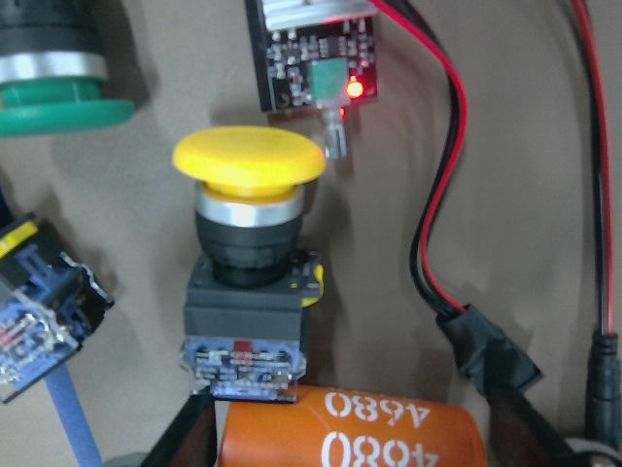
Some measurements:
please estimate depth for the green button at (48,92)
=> 109 millimetres, roughly.
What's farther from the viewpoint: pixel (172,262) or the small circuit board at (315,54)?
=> My answer is pixel (172,262).
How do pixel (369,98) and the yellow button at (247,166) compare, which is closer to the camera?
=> Closer: the yellow button at (247,166)
